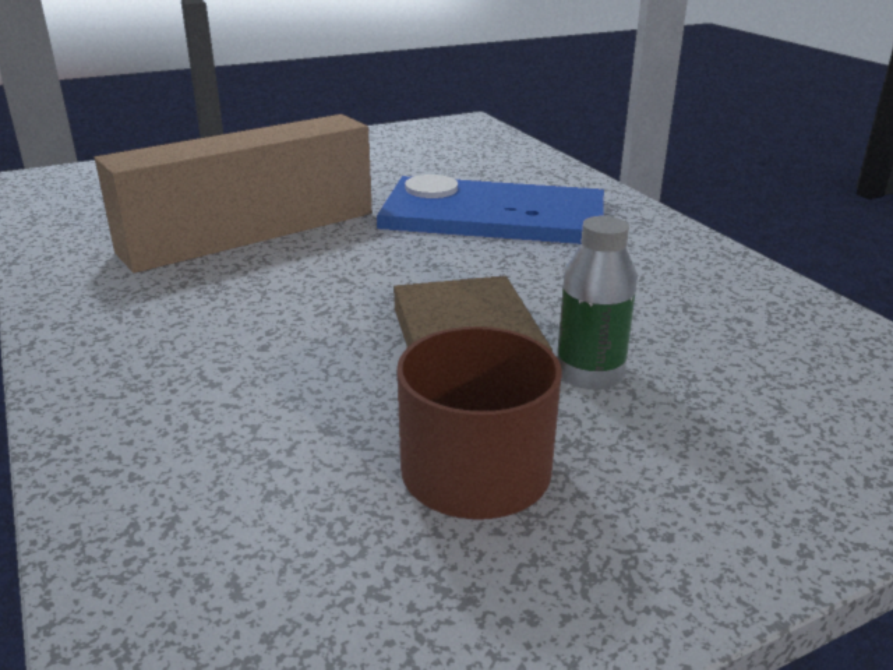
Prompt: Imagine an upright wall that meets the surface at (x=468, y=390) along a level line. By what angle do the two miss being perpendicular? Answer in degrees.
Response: ~89 deg

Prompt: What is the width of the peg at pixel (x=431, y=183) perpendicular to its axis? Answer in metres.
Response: ~0.05 m

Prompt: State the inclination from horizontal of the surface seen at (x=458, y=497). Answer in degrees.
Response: ~89 deg

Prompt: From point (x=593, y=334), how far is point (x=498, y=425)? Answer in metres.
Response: ~0.15 m

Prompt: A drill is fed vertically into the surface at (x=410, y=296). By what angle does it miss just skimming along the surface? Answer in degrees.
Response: ~90 deg

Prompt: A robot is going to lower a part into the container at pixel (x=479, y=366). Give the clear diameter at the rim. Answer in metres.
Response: ~0.09 m

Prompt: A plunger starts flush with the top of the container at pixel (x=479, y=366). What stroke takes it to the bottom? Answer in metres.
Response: ~0.06 m

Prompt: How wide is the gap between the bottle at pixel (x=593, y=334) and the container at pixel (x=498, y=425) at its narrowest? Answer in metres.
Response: ~0.07 m

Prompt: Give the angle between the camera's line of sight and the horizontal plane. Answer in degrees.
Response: ~30 deg

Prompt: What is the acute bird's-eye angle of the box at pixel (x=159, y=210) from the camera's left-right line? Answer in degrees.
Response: ~36 deg

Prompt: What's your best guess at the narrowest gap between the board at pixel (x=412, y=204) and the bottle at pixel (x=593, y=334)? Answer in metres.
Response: ~0.20 m

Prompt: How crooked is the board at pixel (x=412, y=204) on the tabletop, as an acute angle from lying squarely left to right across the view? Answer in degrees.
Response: ~10 deg

